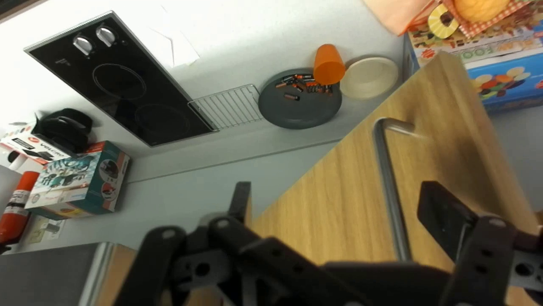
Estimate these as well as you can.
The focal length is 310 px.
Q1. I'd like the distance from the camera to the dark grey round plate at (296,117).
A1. 100.9 centimeters.

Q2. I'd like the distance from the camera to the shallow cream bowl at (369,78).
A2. 89.1 centimeters.

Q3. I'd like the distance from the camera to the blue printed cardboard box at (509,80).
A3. 65.8 centimeters.

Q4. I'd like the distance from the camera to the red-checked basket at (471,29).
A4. 64.7 centimeters.

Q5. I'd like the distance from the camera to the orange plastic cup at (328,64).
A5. 75.3 centimeters.

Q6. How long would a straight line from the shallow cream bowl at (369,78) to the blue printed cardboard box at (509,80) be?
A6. 32.8 centimeters.

